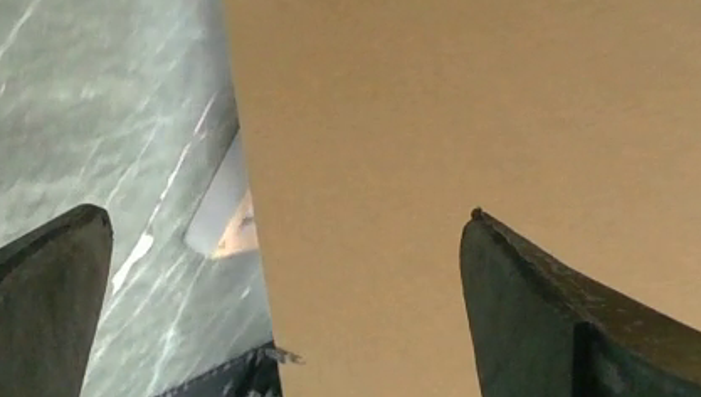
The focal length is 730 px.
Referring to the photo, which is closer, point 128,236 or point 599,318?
point 599,318

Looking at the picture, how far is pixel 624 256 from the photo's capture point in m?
0.268

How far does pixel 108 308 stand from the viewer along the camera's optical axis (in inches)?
14.40

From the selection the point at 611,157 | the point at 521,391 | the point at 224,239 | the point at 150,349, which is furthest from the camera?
the point at 150,349

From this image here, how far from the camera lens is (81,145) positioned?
0.274 metres

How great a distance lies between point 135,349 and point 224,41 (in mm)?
198

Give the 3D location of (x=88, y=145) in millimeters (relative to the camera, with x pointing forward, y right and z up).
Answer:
(277, -102, 21)

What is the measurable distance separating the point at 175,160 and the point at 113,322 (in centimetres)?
10.0

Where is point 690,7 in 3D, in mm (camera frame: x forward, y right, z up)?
(202, 94, 53)

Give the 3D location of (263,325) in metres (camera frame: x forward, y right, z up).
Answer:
(0.613, -0.074, -0.105)

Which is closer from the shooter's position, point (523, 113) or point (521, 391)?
point (521, 391)

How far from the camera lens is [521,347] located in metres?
0.109

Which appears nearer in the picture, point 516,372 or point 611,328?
point 611,328

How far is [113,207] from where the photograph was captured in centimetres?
31.7

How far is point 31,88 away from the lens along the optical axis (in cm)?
23.3

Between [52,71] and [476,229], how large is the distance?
16.5cm

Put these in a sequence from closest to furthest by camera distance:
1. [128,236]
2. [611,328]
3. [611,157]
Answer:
[611,328]
[611,157]
[128,236]

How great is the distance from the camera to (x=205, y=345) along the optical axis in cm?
52.1

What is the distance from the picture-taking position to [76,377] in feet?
0.425

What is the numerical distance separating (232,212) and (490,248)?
0.273 meters

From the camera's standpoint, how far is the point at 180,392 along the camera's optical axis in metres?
0.528

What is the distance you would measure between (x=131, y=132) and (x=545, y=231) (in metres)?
0.169

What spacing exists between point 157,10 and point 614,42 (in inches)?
6.36
